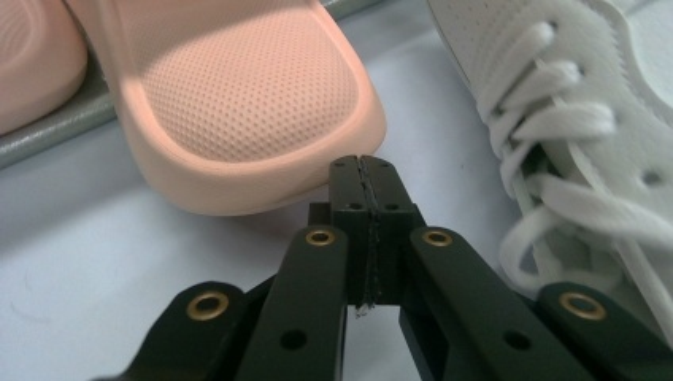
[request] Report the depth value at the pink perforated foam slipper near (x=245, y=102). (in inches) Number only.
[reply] 4.6
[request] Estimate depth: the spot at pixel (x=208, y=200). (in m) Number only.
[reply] 0.110
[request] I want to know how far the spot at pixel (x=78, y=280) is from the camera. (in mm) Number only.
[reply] 120
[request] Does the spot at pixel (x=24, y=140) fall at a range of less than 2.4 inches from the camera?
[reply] No
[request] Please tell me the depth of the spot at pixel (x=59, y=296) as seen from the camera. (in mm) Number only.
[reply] 117
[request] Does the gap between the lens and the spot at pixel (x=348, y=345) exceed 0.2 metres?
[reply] No
